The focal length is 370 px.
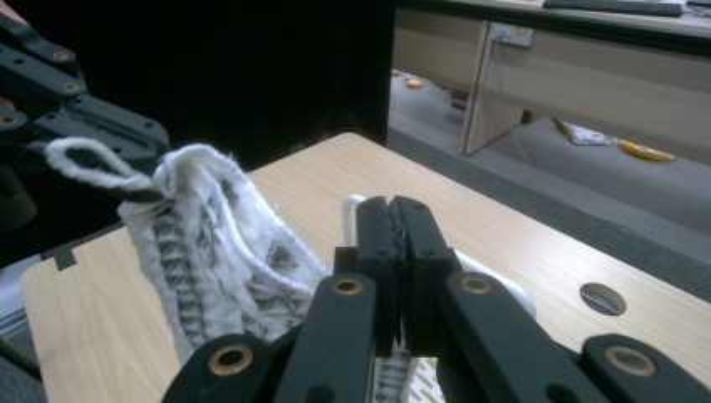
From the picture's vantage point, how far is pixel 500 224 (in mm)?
549

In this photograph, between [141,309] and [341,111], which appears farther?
[341,111]

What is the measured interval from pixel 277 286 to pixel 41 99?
121 millimetres

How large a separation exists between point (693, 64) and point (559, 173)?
674 mm

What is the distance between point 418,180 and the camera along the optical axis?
2.104 feet

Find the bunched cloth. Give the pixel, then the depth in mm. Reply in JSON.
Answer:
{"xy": [208, 244], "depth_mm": 123}

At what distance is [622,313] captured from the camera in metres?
0.422

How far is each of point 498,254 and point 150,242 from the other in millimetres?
464

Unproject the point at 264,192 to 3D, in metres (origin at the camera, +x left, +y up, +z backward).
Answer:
(0.153, 0.015, -0.615)

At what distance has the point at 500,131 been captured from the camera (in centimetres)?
199.8

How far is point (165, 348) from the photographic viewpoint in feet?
1.275

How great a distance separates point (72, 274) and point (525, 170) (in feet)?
5.913

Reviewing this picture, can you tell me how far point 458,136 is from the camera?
2063mm

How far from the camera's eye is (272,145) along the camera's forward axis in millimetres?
1517

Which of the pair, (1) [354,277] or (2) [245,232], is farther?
(2) [245,232]

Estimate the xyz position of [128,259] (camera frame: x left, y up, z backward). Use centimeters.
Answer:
(30.7, -7.9, -49.1)

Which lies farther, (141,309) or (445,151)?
(445,151)

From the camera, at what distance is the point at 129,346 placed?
1.280ft
